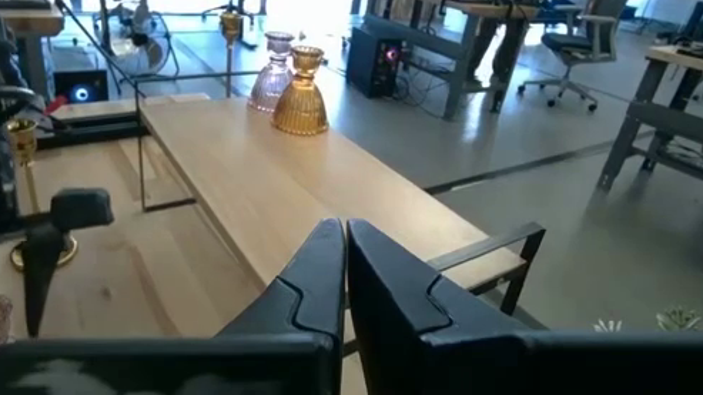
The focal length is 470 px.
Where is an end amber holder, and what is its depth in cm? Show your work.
Location: (301, 116)
Opposite edges: (300, 46), (300, 134)
Span in pixels = 134 − 46 = 88 px
Physical span ≈ 9.9 cm
Depth = focal length × physical span ÷ span in pixels = 470 × 9.9 ÷ 88 = 52.9 cm
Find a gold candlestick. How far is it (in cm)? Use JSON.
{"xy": [24, 130], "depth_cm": 43.6}
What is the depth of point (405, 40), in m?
3.554
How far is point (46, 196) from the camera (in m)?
0.620
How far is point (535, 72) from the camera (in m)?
4.500
